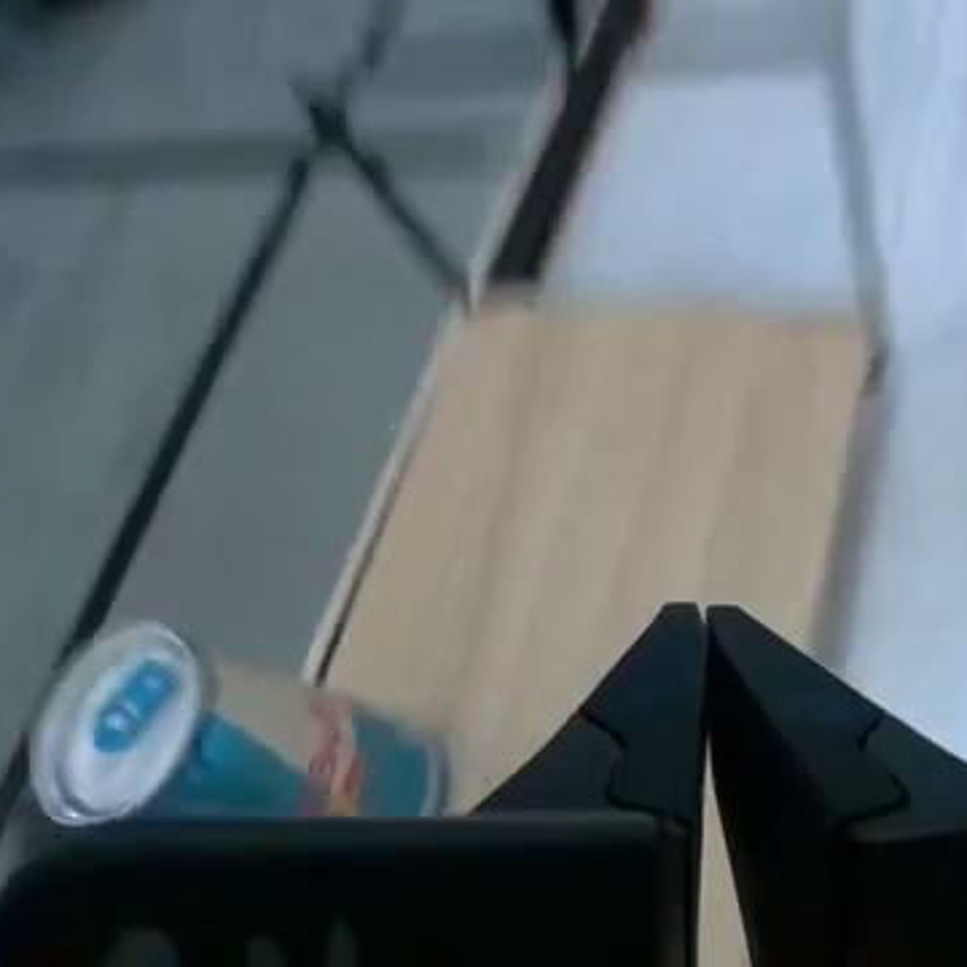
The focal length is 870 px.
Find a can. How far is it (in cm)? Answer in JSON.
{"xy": [175, 734], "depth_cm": 21.0}
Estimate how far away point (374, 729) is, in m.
0.276
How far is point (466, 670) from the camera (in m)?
0.344
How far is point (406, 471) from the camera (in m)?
0.398
